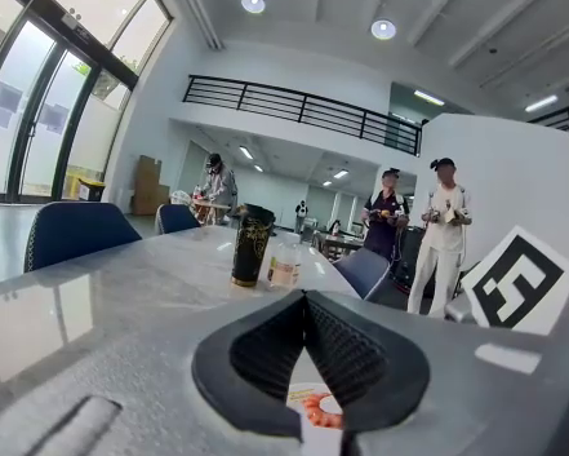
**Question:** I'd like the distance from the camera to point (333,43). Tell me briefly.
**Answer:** It's 11.9 feet away.

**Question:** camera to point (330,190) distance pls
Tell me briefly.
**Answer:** The camera is 25.2 feet from point (330,190).

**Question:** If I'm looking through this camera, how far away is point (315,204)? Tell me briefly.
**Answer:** 25.5 feet.

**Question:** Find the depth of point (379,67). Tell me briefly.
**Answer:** The camera is 12.0 feet from point (379,67).

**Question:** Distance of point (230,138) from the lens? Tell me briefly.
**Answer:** I'd say 18.4 feet.

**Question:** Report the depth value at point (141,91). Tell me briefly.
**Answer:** 9.3 feet from the camera.

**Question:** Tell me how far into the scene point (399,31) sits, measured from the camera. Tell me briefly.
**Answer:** Point (399,31) sits about 9.9 feet away.

